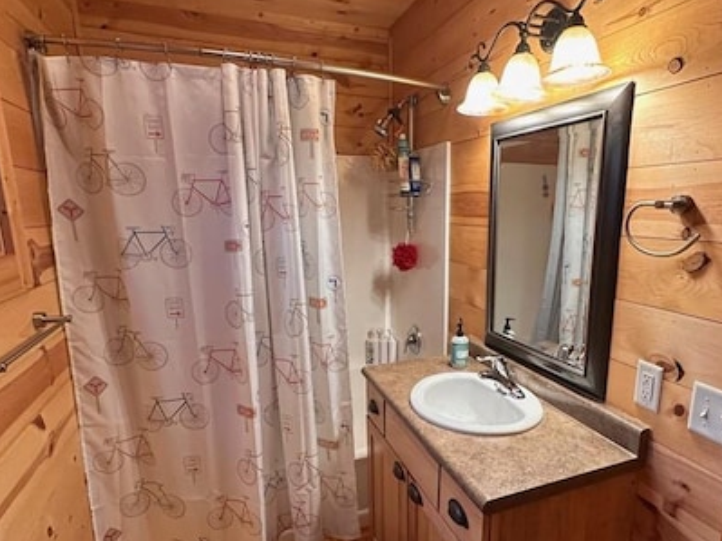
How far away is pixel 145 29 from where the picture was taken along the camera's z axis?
7.24 ft

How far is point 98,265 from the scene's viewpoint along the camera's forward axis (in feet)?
5.79

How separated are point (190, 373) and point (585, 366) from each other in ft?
4.63

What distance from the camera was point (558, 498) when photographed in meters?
0.97

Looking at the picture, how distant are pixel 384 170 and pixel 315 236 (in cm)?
71

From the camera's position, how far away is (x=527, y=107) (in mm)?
1444

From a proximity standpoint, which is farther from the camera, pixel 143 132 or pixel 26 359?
pixel 143 132

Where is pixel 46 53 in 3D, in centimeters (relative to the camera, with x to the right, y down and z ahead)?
(-98, -67, 171)

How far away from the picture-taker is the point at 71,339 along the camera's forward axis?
67.5 inches

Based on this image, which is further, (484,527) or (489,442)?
(489,442)

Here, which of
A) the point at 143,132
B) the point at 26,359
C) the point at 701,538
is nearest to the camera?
the point at 701,538

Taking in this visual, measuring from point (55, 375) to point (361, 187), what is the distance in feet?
4.92

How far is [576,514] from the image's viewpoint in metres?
1.00

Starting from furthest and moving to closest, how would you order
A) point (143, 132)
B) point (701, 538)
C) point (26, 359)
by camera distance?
point (143, 132)
point (26, 359)
point (701, 538)

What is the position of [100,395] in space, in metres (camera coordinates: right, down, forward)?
(-0.91, 0.46, 1.77)

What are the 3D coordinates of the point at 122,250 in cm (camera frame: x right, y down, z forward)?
(-80, -5, 176)

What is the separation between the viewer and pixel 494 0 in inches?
63.7

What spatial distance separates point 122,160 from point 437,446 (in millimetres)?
1405

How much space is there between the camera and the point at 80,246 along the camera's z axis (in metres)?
1.73

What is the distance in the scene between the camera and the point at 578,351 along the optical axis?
4.07 ft

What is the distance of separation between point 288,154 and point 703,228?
1.37 meters

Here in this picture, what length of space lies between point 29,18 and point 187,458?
1555 millimetres

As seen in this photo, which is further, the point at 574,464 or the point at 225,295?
the point at 225,295
